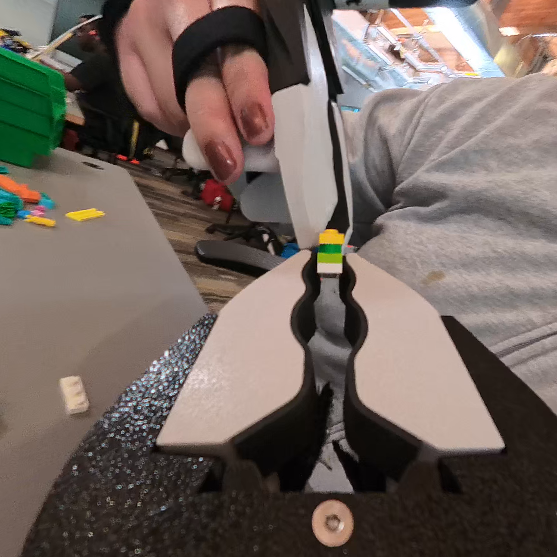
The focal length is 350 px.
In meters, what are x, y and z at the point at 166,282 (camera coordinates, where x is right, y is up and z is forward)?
(-0.107, -0.004, 0.364)

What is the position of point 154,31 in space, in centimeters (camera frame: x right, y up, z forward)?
(-5.7, 11.8, 17.8)

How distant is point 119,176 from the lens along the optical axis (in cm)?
71.1

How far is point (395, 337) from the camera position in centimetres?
8.4

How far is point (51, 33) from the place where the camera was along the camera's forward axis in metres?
4.86

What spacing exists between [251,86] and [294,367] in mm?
100

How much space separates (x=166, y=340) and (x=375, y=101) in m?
0.30

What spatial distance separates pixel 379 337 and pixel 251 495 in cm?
4.6

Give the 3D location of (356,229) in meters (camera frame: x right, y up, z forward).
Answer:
(0.087, 0.053, 0.367)

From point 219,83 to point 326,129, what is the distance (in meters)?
0.05

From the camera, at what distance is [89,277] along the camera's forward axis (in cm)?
32.3

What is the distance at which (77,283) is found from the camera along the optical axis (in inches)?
12.01

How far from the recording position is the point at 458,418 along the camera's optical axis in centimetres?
6.3

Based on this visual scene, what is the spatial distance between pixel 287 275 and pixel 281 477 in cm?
13.1

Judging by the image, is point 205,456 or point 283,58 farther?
point 283,58

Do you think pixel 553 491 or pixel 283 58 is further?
pixel 283 58

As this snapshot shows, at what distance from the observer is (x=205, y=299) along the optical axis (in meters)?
2.02

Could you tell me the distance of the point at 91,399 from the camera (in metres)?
0.20

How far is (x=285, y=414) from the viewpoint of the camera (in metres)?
0.07
